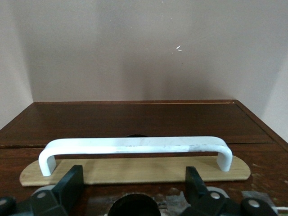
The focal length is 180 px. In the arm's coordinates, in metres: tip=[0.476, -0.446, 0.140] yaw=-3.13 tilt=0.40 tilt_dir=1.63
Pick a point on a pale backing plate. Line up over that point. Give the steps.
Pale backing plate: pixel (135, 167)
Going straight down, the gripper lands at: (134, 175)
Gap right in the image ≈ 0.001 m
Gap up in the image ≈ 0.007 m
Image right, in the arm's axes = (cos(yaw), sin(yaw)) = (cos(-3.13), sin(-3.13)) = (-1.000, -0.012)
Image up, in the arm's axes = (-sin(yaw), cos(yaw)) = (0.012, -1.000)
Move = gap right × image right + gap up × image up = 0.001 × (-1.000, -0.012) + 0.007 × (0.012, -1.000) = (-0.001, -0.007) m
Goal = tip + move = (0.476, -0.446) + (-0.001, -0.007) = (0.475, -0.453) m
Distance to move = √((-0.001)² + (-0.007)²) = 0.007 m
Already lined up (within 0.02 m)? 0.007 < 0.02, so yes
